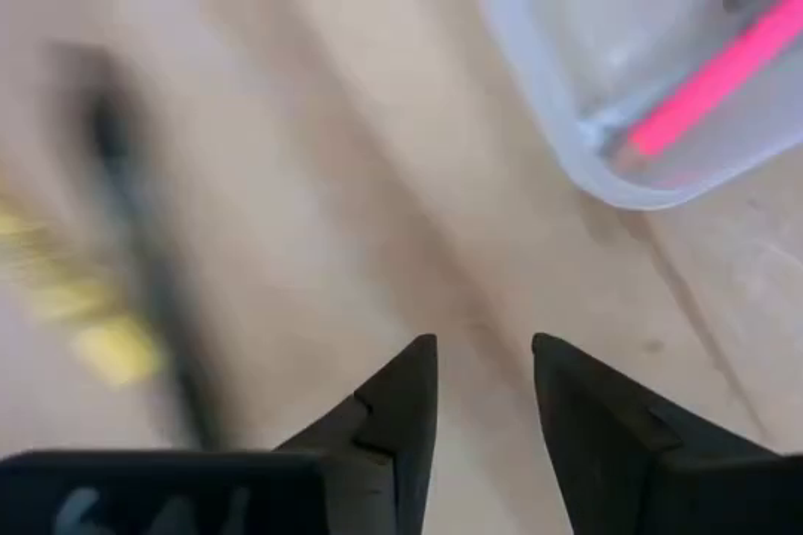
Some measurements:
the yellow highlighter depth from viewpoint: 123 millimetres
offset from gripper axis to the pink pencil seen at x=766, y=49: Right: 59 millimetres, up: 64 millimetres
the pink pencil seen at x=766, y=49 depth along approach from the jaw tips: 16 millimetres
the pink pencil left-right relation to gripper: Right
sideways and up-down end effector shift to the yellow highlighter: Left: 104 millimetres, up: 5 millimetres
